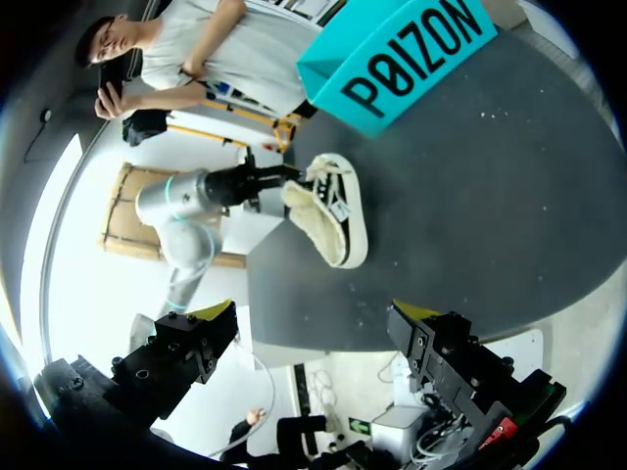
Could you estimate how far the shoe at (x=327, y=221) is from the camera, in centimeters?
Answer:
37.0 centimeters.
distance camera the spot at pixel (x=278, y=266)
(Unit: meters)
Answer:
0.644 meters.
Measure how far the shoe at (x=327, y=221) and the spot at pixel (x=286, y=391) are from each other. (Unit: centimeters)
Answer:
188.2 centimeters.
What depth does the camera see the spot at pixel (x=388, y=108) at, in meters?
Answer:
0.312 meters.
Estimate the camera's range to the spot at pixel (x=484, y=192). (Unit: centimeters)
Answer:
19.7 centimeters.
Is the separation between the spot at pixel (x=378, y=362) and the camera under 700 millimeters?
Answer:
Nope.
